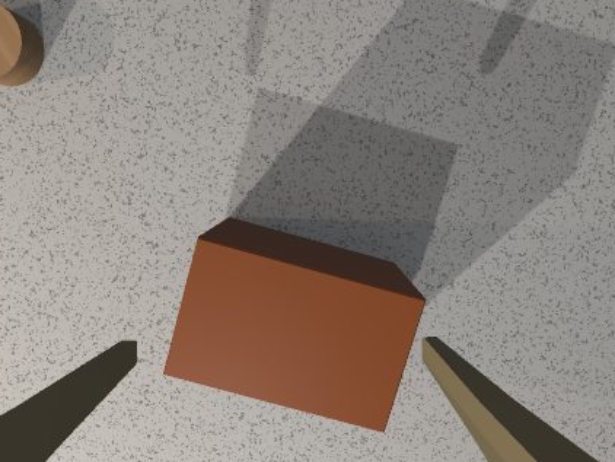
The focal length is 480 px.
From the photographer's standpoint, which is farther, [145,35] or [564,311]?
[564,311]

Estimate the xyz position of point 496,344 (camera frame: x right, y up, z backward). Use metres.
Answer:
(0.119, -0.072, -0.304)

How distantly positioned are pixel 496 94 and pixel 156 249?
0.225 meters

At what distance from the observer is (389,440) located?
0.313 metres

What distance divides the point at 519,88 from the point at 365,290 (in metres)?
0.165

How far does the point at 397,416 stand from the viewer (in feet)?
1.020

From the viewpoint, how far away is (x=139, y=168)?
0.290 metres

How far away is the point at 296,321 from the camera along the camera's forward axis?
215mm

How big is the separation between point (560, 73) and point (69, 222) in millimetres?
308

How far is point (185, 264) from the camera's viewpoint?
0.298 meters

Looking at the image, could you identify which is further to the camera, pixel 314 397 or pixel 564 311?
pixel 564 311

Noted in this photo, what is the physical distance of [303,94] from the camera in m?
0.284

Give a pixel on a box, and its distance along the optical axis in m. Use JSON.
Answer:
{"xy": [295, 324], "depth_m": 0.216}

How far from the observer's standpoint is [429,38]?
0.279 meters

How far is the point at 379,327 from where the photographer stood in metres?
0.216

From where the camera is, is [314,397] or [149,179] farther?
[149,179]

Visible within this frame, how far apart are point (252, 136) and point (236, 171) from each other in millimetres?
23

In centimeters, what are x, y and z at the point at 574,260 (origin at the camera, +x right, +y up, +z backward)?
(16.5, -1.8, -29.7)
